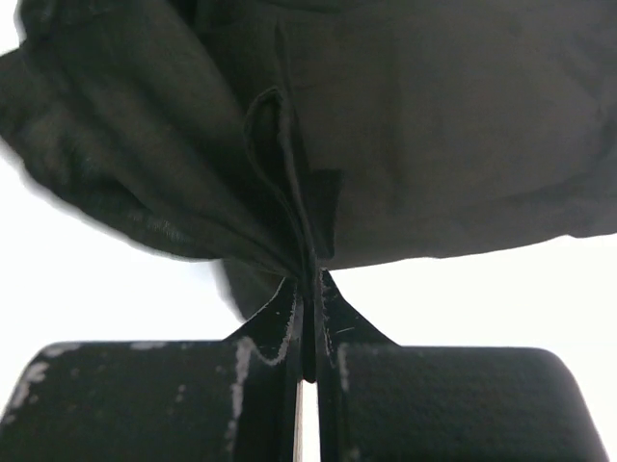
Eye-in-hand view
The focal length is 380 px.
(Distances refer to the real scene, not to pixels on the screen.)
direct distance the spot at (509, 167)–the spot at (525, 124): 3.9 centimeters
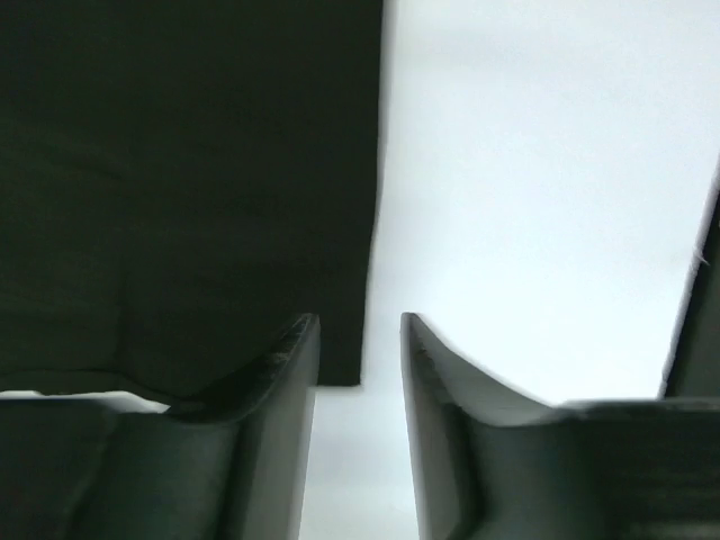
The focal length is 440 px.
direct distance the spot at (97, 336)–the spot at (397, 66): 18.4 centimeters
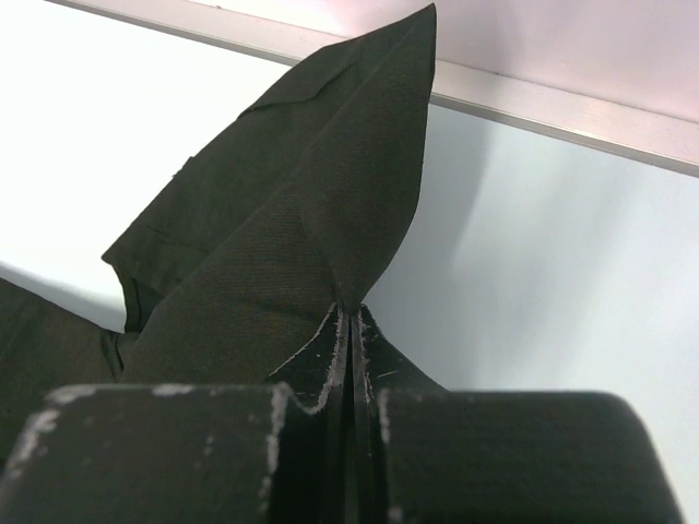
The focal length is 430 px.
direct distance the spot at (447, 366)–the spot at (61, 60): 34.1 centimeters
